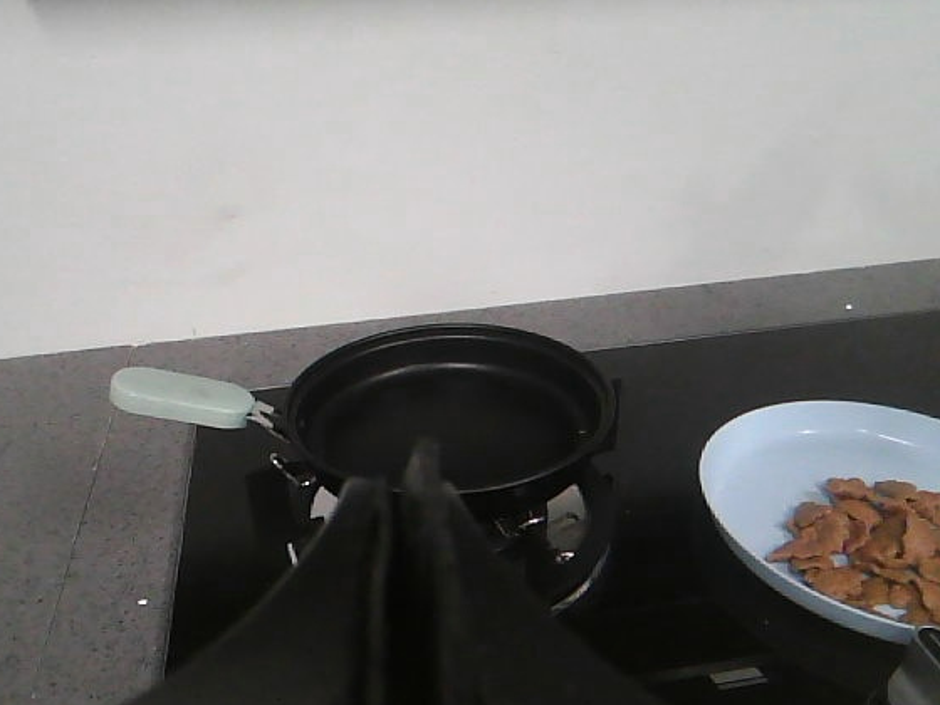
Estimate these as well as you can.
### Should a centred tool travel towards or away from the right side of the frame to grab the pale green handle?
away from

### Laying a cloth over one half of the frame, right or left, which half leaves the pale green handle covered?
left

